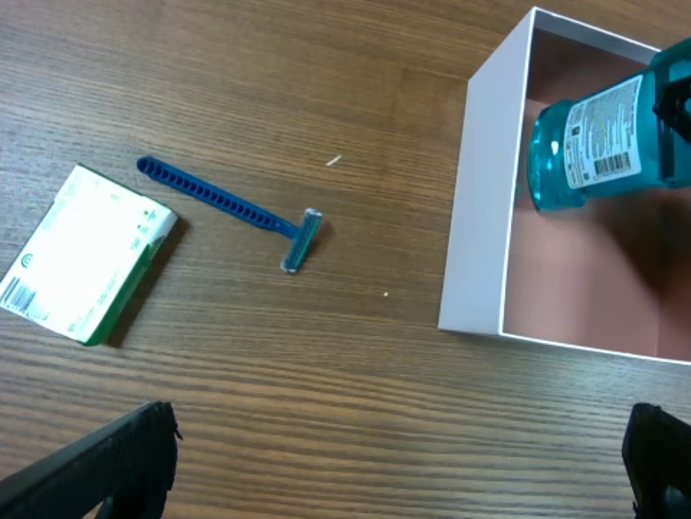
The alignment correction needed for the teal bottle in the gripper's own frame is 0.120 meters to the right and 0.008 meters up.
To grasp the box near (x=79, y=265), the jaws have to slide left.
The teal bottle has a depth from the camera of 0.274 meters.
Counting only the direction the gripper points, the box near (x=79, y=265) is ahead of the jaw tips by 0.154 meters.
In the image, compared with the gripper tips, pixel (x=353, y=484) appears lower.
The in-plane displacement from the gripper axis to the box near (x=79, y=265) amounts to 0.175 meters to the left and 0.042 meters down.
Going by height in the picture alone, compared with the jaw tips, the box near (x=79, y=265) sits higher.
